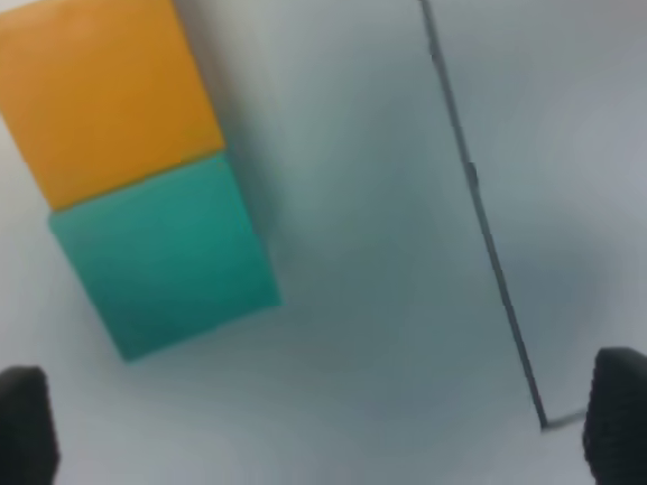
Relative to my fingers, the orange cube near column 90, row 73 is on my left.
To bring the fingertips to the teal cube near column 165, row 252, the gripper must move three centimetres left, zero centimetres up and five centimetres forward.
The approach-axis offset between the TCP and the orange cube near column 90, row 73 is five centimetres.
